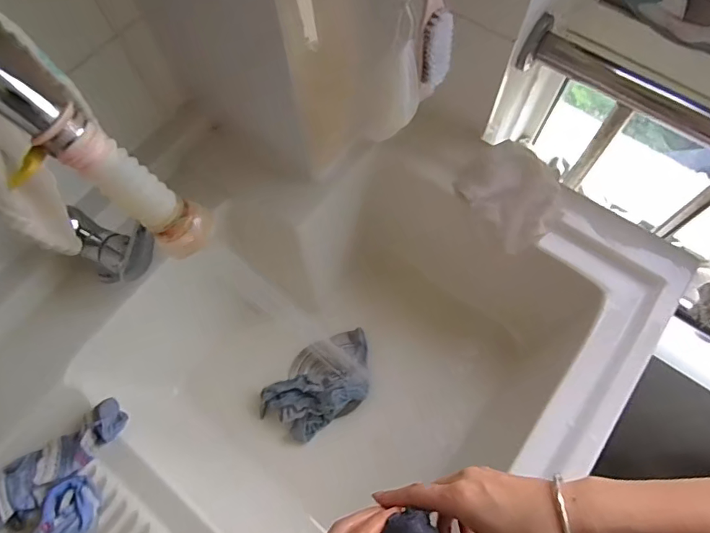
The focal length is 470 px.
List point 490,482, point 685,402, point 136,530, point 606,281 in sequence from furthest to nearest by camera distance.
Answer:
point 685,402 > point 606,281 > point 136,530 > point 490,482

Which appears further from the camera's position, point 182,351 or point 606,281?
point 182,351

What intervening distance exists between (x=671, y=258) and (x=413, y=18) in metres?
0.408

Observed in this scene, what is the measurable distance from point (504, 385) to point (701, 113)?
1.386 ft

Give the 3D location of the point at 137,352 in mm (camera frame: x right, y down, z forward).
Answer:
(-295, 116, 637)

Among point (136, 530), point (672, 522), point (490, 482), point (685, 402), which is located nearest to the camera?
point (672, 522)

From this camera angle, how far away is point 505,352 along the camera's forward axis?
701 mm

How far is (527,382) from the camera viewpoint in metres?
0.690

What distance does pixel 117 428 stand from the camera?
511 mm

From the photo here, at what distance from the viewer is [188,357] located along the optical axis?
0.690 m

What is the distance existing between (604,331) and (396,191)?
0.306 metres

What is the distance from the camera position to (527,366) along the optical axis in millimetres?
688

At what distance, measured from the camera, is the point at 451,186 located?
1.931ft

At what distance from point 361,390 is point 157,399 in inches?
10.93

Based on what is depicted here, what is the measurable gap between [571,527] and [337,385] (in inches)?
14.86

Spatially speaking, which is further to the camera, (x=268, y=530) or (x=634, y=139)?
(x=634, y=139)

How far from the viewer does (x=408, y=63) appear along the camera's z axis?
15.74 inches

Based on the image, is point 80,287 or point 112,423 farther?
point 80,287

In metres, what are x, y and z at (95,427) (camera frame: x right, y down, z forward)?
(-0.269, 0.168, 0.488)

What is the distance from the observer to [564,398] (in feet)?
1.621

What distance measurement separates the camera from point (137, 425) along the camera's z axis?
608mm

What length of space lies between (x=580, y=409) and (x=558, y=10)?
1.471 feet

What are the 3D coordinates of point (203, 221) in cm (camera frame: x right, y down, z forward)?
(-10.4, -3.1, 32.2)
